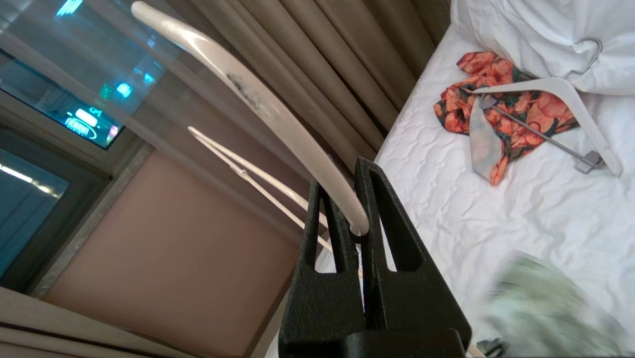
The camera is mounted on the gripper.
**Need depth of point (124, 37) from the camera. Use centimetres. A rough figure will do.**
about 136 centimetres

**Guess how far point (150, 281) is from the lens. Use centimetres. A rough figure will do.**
about 156 centimetres

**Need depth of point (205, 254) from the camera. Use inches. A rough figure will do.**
about 68 inches

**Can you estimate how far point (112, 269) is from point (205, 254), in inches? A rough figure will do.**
about 16 inches

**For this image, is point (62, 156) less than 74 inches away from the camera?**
yes

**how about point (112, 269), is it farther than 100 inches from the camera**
no

